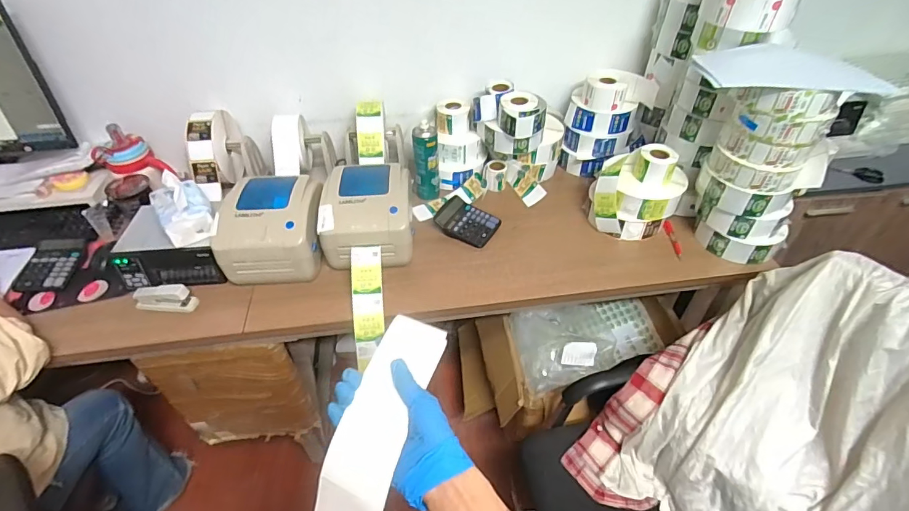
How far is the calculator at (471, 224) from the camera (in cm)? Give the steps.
Edge pixels: (439, 208), (491, 237)
Physical size ≈ 15.4 cm
Apparent size = sqrt((491 - 439)^2 + (237 - 208)^2) = 60 px
Focal length ≈ 450 px
Distance = focal length * physical size / apparent size = 450 * 15.4 / 60 = 115.5 cm
